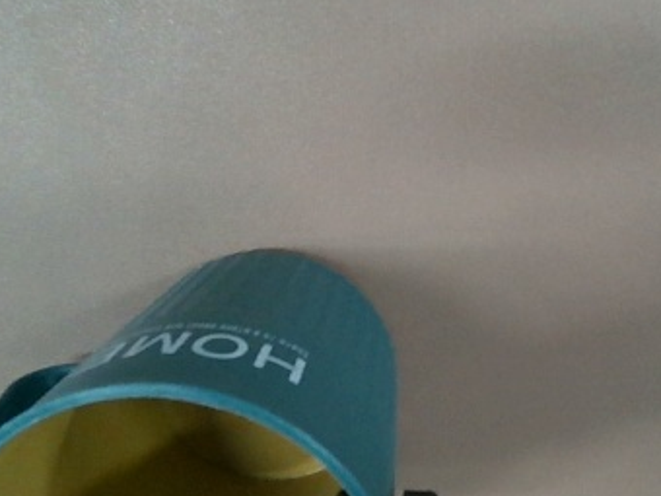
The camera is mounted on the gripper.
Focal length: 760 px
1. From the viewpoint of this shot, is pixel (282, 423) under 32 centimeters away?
yep
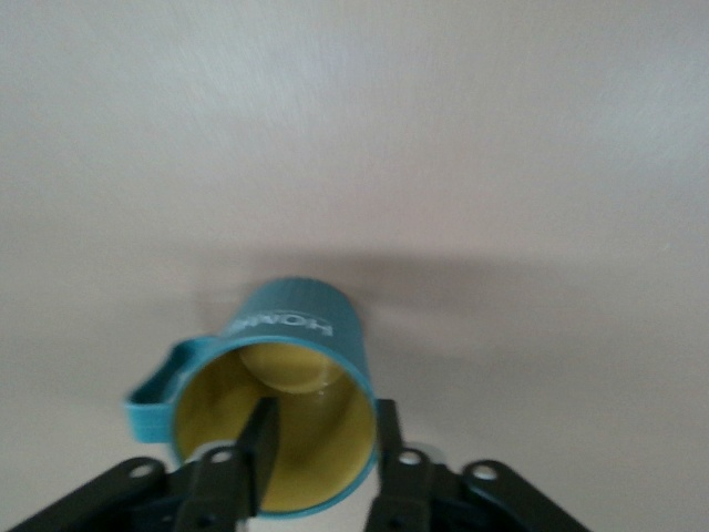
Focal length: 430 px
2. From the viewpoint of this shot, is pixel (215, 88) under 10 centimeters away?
nope
